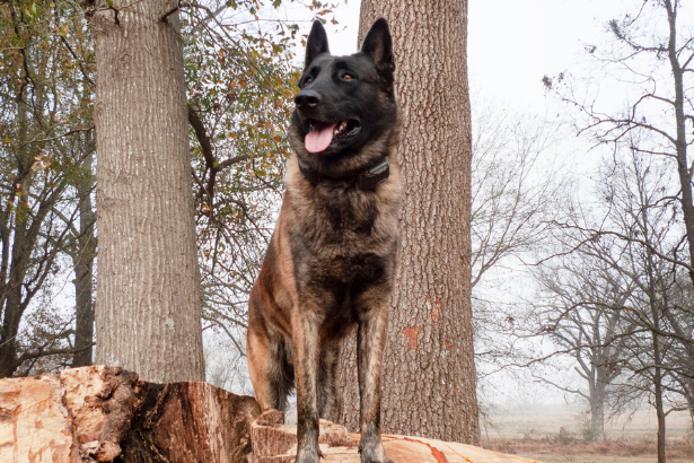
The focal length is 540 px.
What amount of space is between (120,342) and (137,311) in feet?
0.96

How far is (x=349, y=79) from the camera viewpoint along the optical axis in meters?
2.85

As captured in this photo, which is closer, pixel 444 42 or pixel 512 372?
pixel 444 42

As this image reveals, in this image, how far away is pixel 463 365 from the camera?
422cm

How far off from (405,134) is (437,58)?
73 centimetres

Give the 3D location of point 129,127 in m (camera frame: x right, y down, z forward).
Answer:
(-1.93, -0.92, 4.76)

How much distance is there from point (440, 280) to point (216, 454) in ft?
7.53

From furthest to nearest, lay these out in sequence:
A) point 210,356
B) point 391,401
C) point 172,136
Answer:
point 210,356 → point 172,136 → point 391,401

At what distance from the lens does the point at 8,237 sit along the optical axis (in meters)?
14.1

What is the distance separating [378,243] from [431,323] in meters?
1.67

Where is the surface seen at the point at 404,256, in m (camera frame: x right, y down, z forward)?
(0.46, 0.20, 4.34)

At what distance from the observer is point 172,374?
14.7 ft

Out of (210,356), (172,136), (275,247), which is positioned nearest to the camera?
(275,247)

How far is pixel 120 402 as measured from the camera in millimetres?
2302

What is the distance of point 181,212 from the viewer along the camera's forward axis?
4.81 m

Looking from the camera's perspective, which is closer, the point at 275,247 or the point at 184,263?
the point at 275,247

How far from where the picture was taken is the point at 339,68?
2829 millimetres

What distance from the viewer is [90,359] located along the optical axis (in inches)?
553

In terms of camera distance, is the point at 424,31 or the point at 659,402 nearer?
the point at 424,31

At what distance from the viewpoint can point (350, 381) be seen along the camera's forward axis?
13.8 feet

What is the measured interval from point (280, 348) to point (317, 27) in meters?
2.00

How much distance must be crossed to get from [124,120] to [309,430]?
3.56 metres

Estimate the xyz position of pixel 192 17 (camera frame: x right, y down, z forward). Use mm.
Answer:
(-1928, -2661, 6733)
